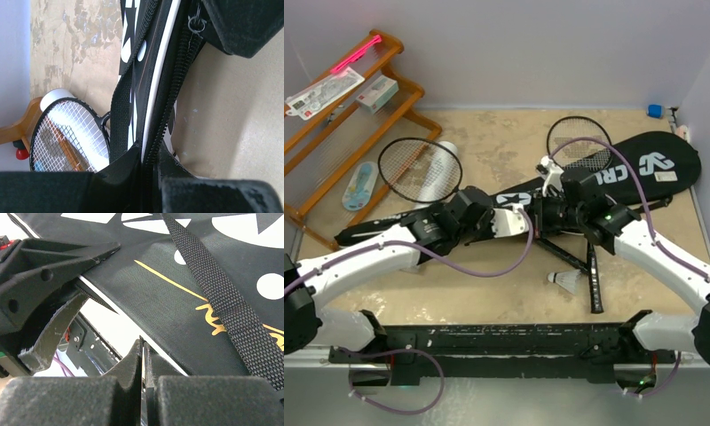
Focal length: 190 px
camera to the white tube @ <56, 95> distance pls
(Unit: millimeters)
approximately 391 mm
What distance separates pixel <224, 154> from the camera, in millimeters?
approximately 252 mm
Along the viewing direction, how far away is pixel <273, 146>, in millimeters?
approximately 213 mm
